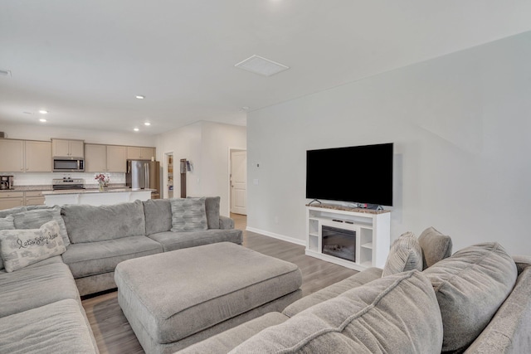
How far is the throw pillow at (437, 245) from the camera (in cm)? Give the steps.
Edge pixels: (430, 226), (430, 266)
Actual span ≈ 23.5 cm
Span in the image = 266 - 226 = 40 px
Focal length ≈ 270 px
Distance from the camera = focal length * actual span / span in the image = 270 * 23.5 / 40 = 158.6 cm
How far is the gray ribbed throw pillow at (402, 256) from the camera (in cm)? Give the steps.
Edge pixels: (403, 233), (403, 272)
Actual span ≈ 19.9 cm
Span in the image = 272 - 233 = 39 px
Distance from the camera = focal length * actual span / span in the image = 270 * 19.9 / 39 = 137.8 cm
